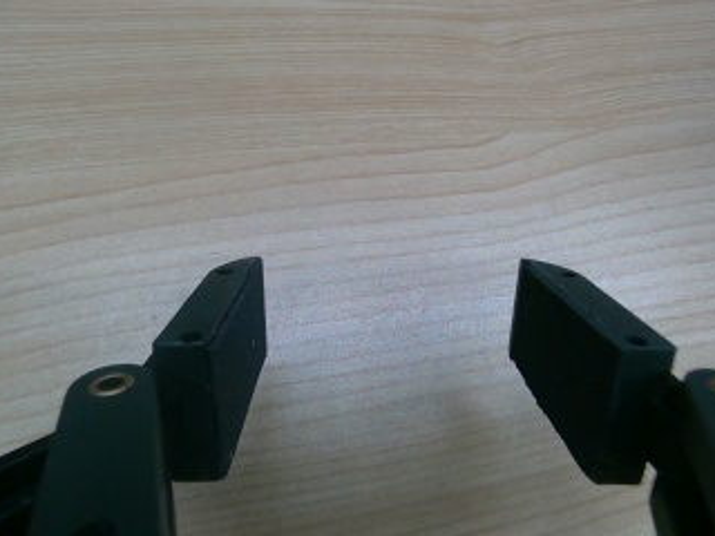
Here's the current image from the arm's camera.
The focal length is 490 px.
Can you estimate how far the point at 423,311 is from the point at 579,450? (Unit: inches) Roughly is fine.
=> 2
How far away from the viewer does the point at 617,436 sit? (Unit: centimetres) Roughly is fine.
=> 7
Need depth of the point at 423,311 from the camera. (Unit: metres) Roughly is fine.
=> 0.13
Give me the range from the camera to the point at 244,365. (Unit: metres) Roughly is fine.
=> 0.08
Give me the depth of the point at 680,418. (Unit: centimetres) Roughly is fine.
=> 7
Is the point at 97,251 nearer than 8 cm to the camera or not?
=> no
